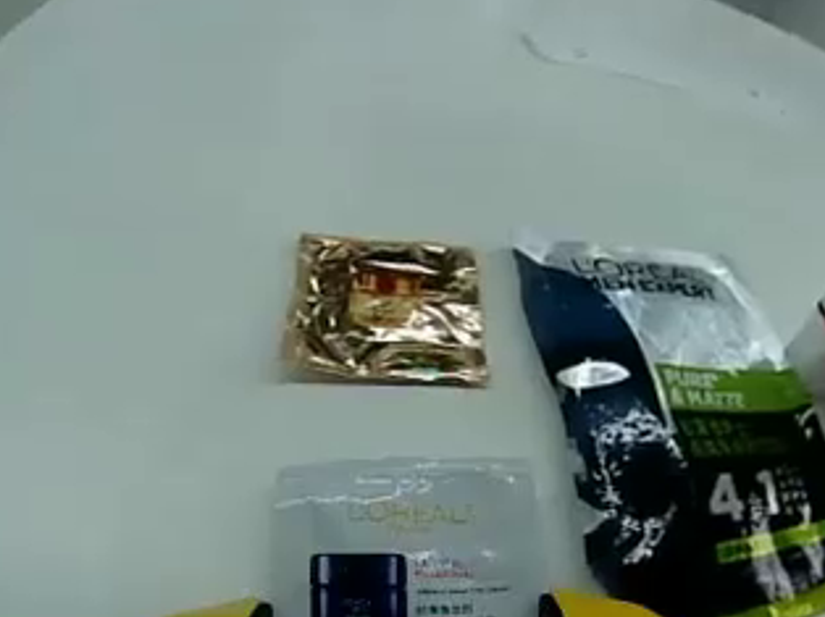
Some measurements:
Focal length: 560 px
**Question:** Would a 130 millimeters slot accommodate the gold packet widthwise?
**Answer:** yes

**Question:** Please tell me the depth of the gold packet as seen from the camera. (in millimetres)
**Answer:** around 183 millimeters

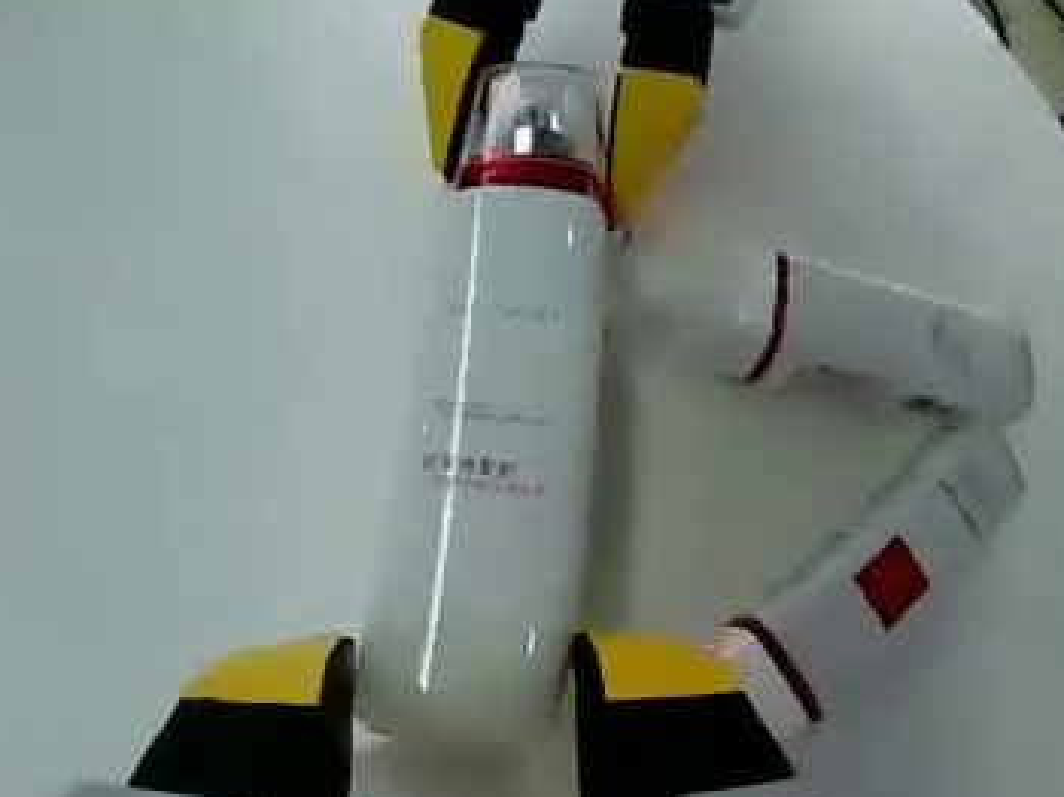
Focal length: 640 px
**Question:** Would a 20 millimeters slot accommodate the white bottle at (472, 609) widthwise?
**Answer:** no

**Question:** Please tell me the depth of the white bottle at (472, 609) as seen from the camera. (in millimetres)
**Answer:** around 104 millimeters

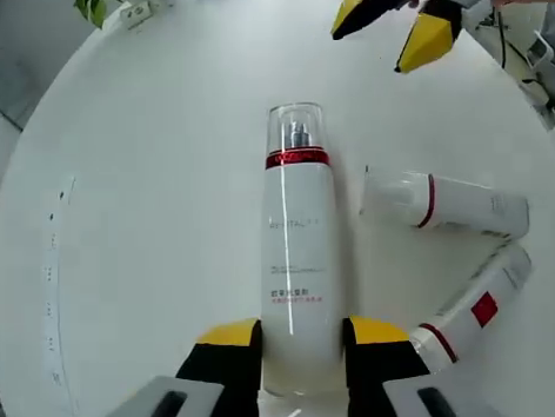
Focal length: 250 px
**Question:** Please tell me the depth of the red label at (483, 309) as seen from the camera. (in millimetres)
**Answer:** around 95 millimeters

